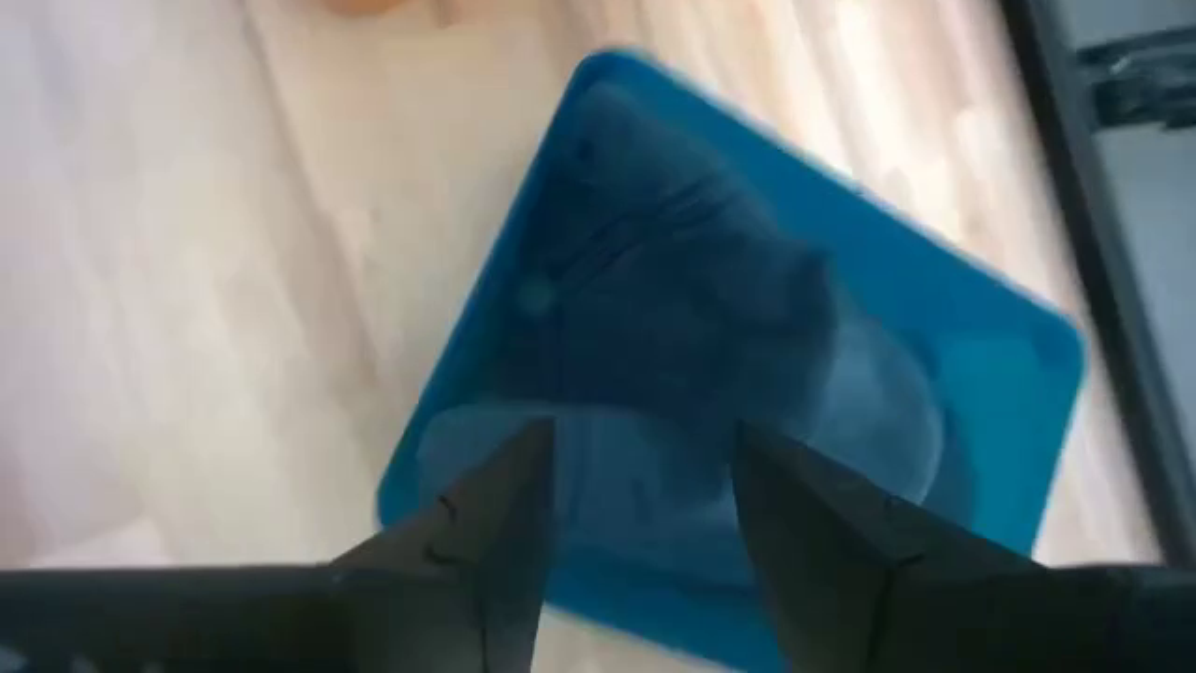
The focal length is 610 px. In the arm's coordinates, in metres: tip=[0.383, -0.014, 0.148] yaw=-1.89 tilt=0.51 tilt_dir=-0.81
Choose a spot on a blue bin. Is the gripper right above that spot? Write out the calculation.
Blue bin: pixel (972, 320)
Going straight down, the gripper lands at: (527, 412)
Offset right in the image ~ 0.200 m
Offset up in the image ~ 0.042 m
Image right, in the arm's axes = (cos(yaw), sin(yaw)) = (cos(-1.89), sin(-1.89)) = (-0.314, -0.949)
Image up, in the arm's axes = (-sin(yaw), cos(yaw)) = (0.949, -0.314)
Move = offset right * image right + offset up * image up = 0.200 * (-0.314, -0.949) + 0.042 * (0.949, -0.314) = (-0.023, -0.203) m
Goal = tip + move = (0.383, -0.014) + (-0.023, -0.203) = (0.360, -0.217) m
Length of the move = sqrt((-0.023)**2 + (-0.203)**2) = 0.204 m
Lined up (within 0.02 m)? 0.204 >= 0.02, so no
